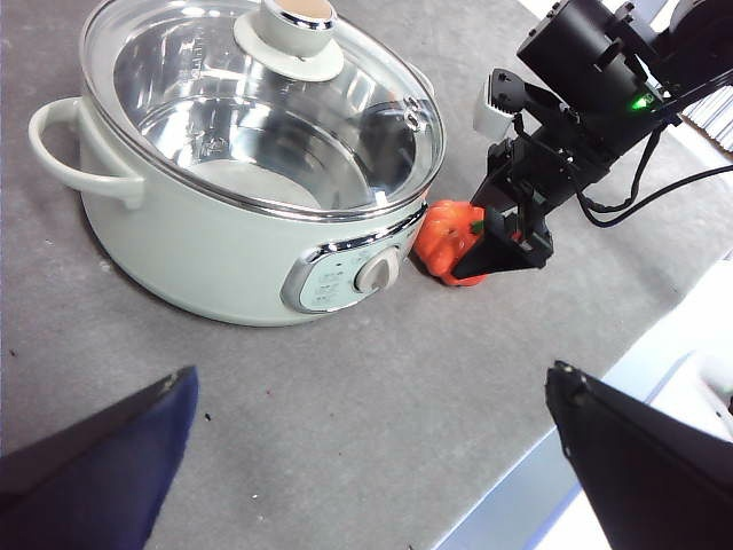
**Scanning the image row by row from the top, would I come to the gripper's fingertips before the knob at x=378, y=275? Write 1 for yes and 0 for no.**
0

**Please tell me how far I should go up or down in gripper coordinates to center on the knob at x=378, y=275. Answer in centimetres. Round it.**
down: 5

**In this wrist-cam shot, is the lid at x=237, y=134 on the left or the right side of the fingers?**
left

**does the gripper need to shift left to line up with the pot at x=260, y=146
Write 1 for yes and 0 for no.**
1

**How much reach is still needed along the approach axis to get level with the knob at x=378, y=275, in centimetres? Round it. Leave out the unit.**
21

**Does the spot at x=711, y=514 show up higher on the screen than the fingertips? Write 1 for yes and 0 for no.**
0

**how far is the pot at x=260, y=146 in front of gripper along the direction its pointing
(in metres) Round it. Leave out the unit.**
0.36

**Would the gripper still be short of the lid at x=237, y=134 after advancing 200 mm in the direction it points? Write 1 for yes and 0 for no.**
1

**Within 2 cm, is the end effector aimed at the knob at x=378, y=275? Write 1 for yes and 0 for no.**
0

